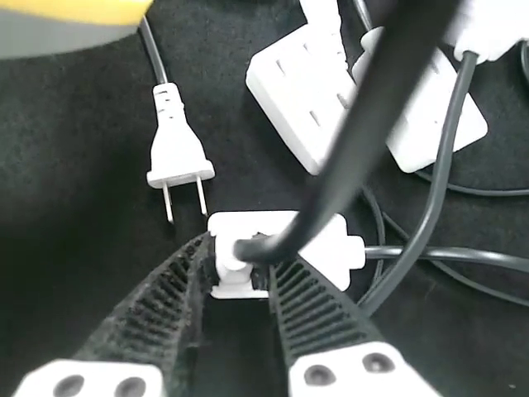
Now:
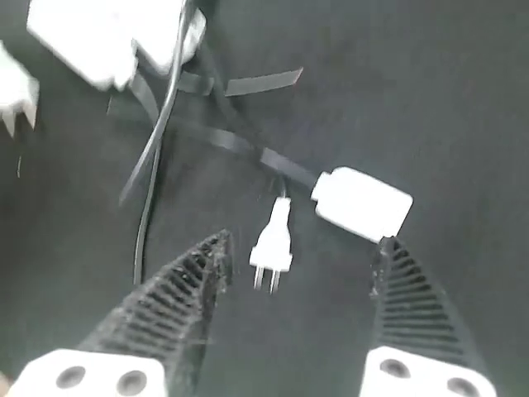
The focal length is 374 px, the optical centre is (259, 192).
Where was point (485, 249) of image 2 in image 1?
out of view
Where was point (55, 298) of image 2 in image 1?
out of view
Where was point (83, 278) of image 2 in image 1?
out of view
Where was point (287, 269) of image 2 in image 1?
out of view
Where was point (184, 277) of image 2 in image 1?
on the gripper
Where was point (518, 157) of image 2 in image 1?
out of view
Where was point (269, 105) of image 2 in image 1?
out of view
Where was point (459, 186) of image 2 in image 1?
out of view
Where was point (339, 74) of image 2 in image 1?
out of view
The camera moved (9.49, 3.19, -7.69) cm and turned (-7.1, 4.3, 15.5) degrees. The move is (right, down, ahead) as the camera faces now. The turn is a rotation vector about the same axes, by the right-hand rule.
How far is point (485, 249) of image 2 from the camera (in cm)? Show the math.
Same point in image 1: out of view, so can't triangulate
Estimated depth ≈ 25.8 cm
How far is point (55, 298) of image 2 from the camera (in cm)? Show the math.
Same point in image 1: out of view, so can't triangulate
Estimated depth ≈ 21.9 cm
